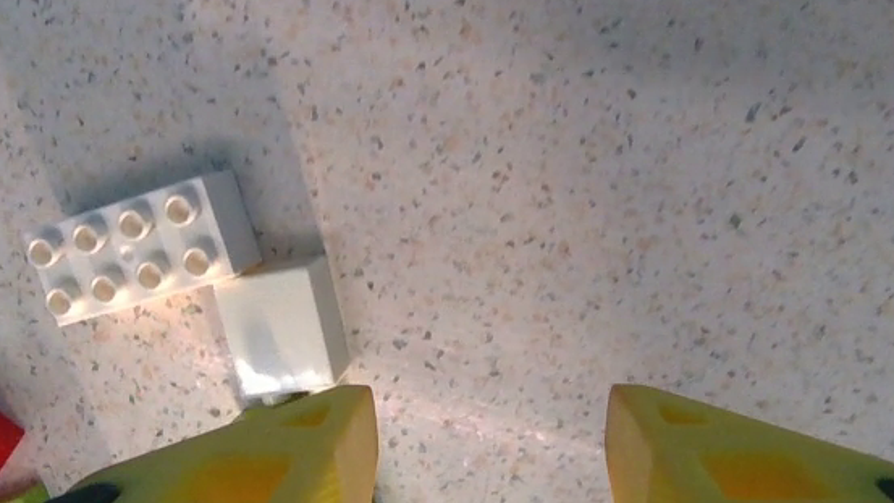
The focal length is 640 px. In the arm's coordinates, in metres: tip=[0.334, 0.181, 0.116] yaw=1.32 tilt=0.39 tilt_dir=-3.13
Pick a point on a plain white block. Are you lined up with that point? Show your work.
Plain white block: at (285, 327)
Spot straight below the gripper: (524, 266)
Error right in the picture ≈ -0.071 m
Error up in the picture ≈ -0.016 m
Picture right, in the arm's axes = (cos(yaw), sin(yaw)) = (cos(1.32), sin(1.32)) = (0.248, 0.969)
Picture up, in the arm's axes = (-sin(yaw), cos(yaw)) = (-0.969, 0.248)
Move = error right × picture right + error up × picture up = -0.071 × (0.248, 0.969) + (-0.016) × (-0.969, 0.248) = (-0.002, -0.073) m
Goal = tip + move = (0.334, 0.181) + (-0.002, -0.073) = (0.332, 0.108) m
Distance to move = √((-0.002)² + (-0.073)²) = 0.073 m
Lined up (within 0.02 m)? 0.073 ≥ 0.02, so no
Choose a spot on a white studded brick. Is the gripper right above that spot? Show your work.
White studded brick: at (136, 246)
Spot straight below the gripper: (524, 266)
Error right in the picture ≈ -0.116 m
Error up in the picture ≈ 0.009 m
Picture right, in the arm's axes = (cos(yaw), sin(yaw)) = (cos(1.32), sin(1.32)) = (0.248, 0.969)
Picture up, in the arm's axes = (-sin(yaw), cos(yaw)) = (-0.969, 0.248)
Move = error right × picture right + error up × picture up = -0.116 × (0.248, 0.969) + 0.009 × (-0.969, 0.248) = (-0.037, -0.110) m
Goal = tip + move = (0.334, 0.181) + (-0.037, -0.110) = (0.297, 0.071) m
Distance to move = √((-0.037)² + (-0.110)²) = 0.116 m
Lined up (within 0.02 m)? 0.116 ≥ 0.02, so no
